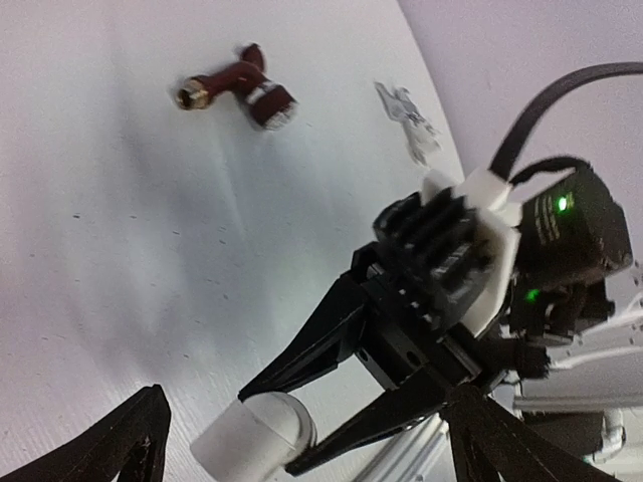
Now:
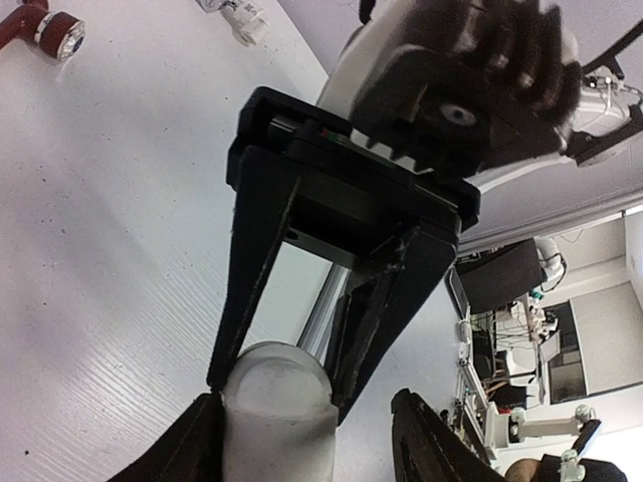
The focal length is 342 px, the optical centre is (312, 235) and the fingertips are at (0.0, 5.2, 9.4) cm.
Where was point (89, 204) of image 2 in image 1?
[255, 281]
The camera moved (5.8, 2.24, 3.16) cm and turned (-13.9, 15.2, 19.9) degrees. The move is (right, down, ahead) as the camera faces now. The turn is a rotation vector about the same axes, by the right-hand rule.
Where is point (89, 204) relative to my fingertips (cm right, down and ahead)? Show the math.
In image 1: (255, 281)
Lens distortion: too large to triangulate
Estimated depth ≈ 21.9 cm
Right of the camera ≈ -16.7 cm
Down from the camera ≈ -2.3 cm
From the fingertips = (right, down, depth) − fingertips = (-16.7, -2.3, 21.9) − (0.0, 5.2, 9.4) = (-16.7, -7.5, 12.5) cm
Between the fingers? no
